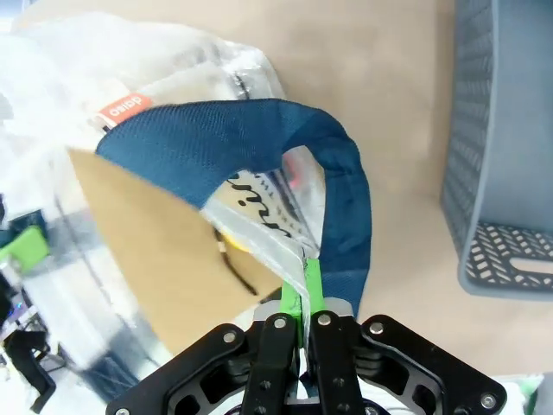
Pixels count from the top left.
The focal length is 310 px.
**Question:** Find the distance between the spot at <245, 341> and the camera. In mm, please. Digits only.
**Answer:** 101

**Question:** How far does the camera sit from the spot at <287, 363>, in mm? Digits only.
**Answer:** 87

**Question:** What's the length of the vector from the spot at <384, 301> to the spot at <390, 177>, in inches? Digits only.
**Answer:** 5.6

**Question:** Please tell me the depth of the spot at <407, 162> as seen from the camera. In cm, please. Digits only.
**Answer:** 28.8

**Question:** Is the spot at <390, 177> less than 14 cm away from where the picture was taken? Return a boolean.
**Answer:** false

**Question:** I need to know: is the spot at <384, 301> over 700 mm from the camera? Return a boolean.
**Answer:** false

